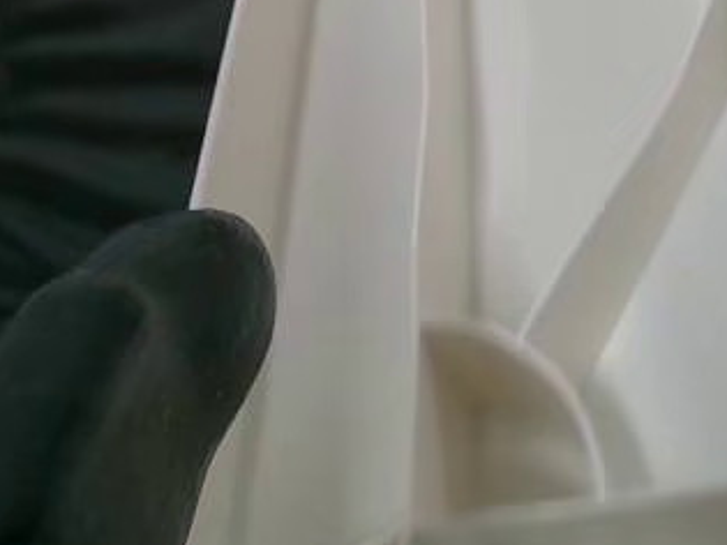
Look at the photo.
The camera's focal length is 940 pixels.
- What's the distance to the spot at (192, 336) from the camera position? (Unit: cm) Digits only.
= 8.5
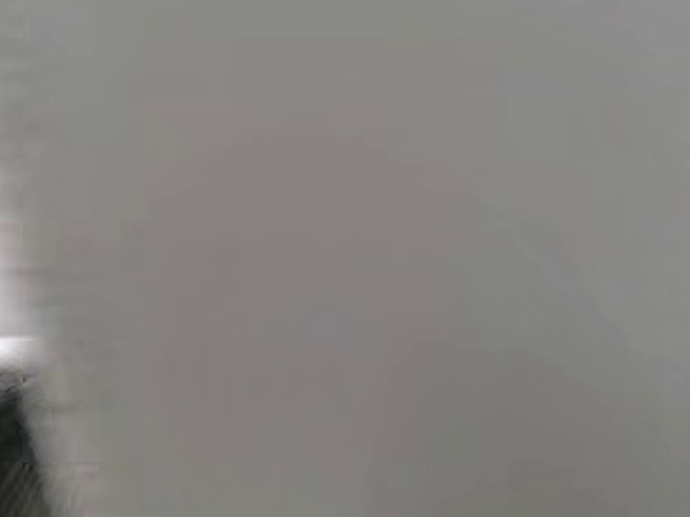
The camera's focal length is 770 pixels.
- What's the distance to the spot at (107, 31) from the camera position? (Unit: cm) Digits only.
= 5.1
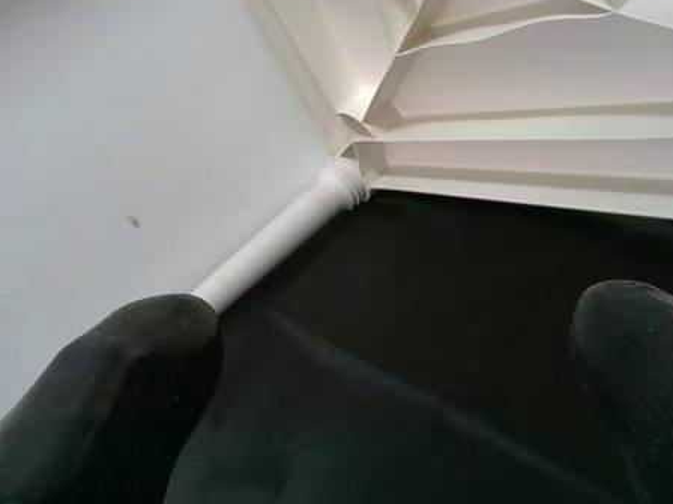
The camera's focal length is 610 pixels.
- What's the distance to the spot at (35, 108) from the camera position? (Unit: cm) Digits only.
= 48.7
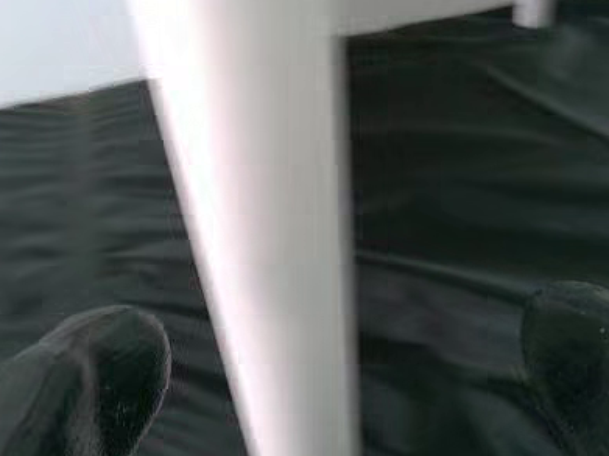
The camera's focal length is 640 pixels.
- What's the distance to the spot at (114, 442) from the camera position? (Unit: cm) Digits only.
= 8.2
